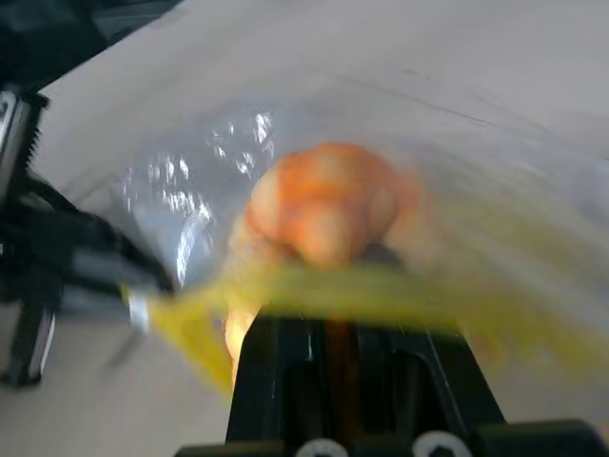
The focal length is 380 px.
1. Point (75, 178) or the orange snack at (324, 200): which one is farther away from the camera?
Point (75, 178).
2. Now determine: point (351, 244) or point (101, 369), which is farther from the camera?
Point (101, 369).
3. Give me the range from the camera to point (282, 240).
7.6 cm.
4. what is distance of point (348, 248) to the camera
7.2 cm.
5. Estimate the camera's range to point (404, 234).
8.4 cm.
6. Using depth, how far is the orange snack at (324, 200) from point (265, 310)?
2.4 cm.
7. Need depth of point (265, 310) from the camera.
6.9 cm.
